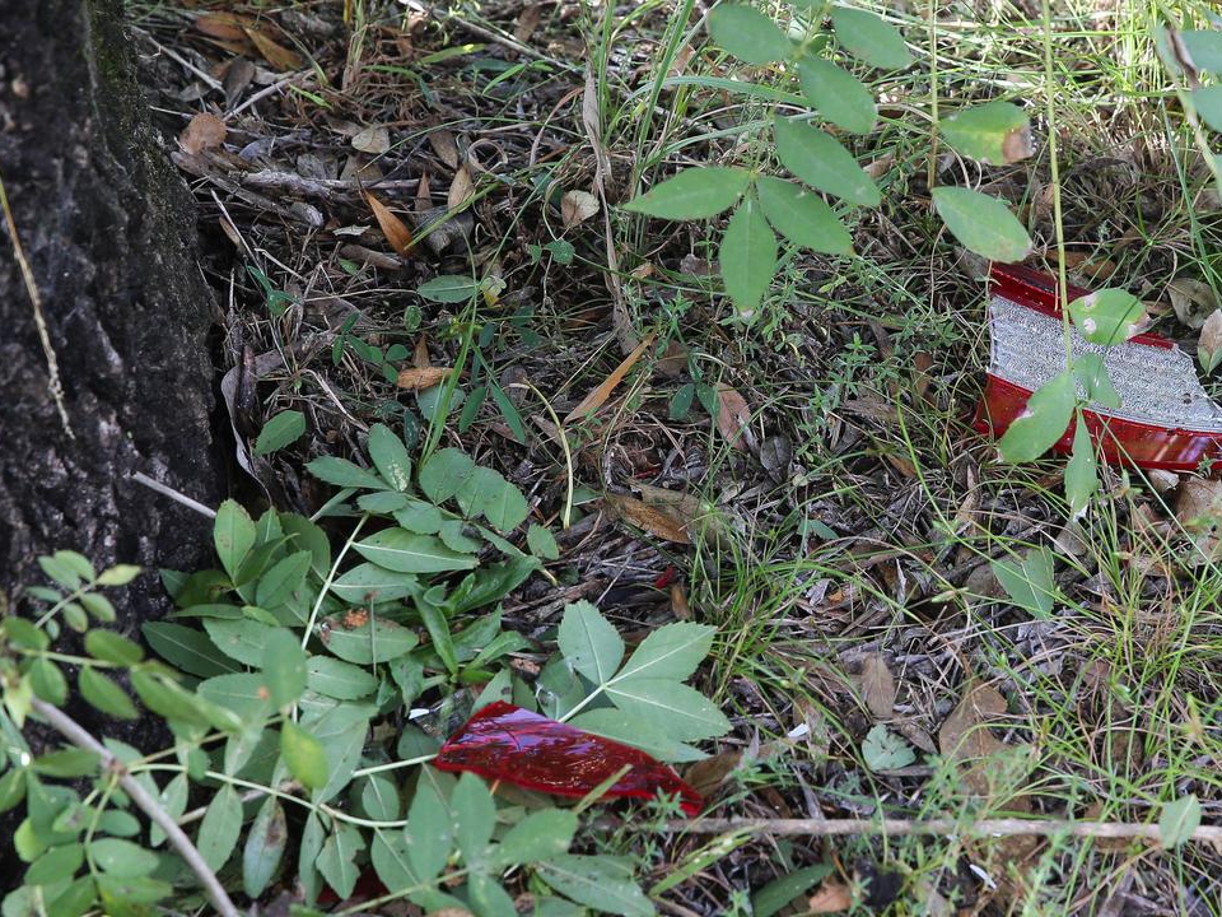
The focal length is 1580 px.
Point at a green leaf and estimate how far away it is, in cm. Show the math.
Position in the image: (694, 192)
Edge pixels: (624, 209), (746, 170)
Apparent size = √((746 − 624)² + (209 − 170)²) = 128 px
True size ≈ 4.9 cm
Depth = focal length × true size / apparent size = 1580 × 4.9 / 128 = 60.5 cm
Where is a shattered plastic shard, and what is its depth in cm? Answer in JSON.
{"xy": [1133, 369], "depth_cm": 76.0}
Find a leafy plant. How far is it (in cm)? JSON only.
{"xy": [325, 707], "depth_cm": 60.4}
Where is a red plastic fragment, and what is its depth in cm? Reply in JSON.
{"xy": [1101, 422], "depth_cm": 69.6}
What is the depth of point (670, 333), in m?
0.73
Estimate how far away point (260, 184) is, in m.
0.76
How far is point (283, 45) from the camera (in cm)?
83.4
